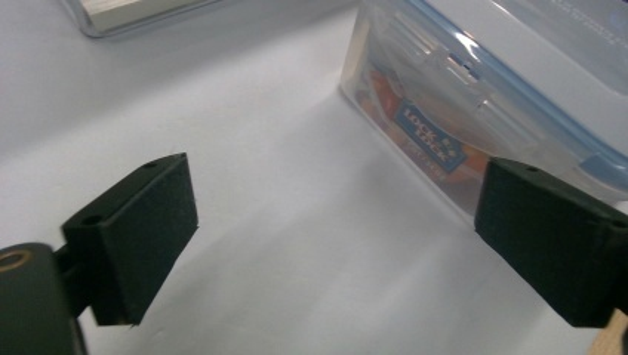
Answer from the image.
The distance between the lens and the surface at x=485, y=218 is 3.6 inches.
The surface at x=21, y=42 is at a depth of 6.2 inches.
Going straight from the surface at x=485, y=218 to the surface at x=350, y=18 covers 6.4 inches.
